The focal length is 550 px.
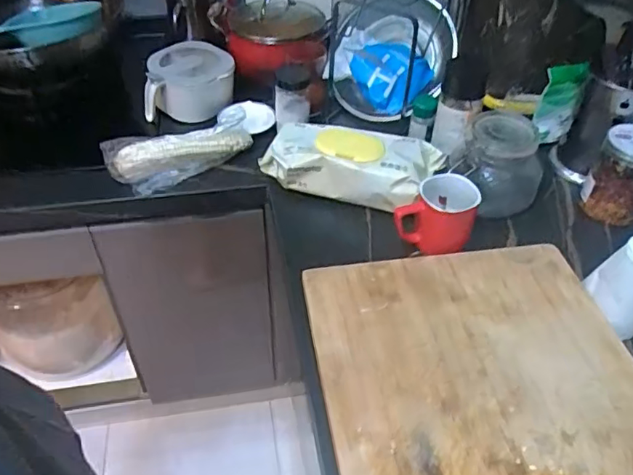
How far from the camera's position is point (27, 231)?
842 millimetres

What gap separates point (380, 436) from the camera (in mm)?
547

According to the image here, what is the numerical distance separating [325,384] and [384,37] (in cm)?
59.0

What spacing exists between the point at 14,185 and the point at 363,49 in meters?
0.592

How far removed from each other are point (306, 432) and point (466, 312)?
78.1 cm

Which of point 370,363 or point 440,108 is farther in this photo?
point 440,108

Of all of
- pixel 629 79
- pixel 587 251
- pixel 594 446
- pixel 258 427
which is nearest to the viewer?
pixel 594 446

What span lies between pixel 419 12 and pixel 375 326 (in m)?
0.526

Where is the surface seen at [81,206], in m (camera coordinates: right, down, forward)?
(-0.355, -0.047, 0.815)

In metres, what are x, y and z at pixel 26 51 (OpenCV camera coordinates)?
(-0.437, -0.280, 0.800)

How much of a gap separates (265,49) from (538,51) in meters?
0.455

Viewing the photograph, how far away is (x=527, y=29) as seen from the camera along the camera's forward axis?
844mm

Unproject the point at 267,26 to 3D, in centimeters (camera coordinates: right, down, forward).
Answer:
(-9.0, -38.4, 98.0)

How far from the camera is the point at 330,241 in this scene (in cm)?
82.9

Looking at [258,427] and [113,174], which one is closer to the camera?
[113,174]

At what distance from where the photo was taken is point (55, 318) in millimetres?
1227

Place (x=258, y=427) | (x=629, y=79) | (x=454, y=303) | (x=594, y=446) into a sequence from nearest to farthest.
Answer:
(x=594, y=446)
(x=454, y=303)
(x=629, y=79)
(x=258, y=427)

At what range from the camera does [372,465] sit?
528 mm

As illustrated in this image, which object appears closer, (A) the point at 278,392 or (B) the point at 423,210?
(B) the point at 423,210

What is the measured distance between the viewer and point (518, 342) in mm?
625

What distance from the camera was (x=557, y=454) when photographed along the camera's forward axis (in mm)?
538

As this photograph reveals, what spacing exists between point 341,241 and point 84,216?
394mm

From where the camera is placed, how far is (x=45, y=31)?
0.837 m
